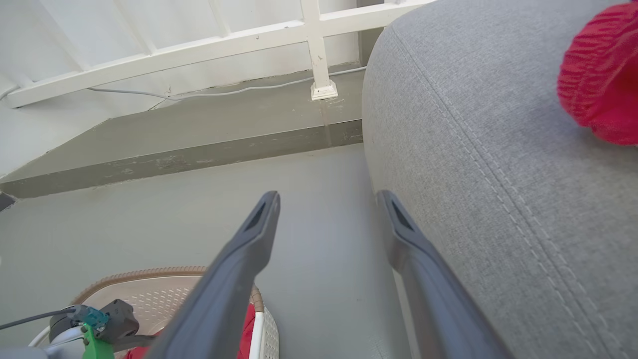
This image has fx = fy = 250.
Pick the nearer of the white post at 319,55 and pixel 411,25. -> pixel 411,25
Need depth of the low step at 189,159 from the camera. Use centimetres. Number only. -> 63.7
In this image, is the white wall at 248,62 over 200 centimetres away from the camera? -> No
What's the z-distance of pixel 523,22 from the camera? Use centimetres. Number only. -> 19.0
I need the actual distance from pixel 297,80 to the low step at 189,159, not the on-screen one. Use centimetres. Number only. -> 39.6
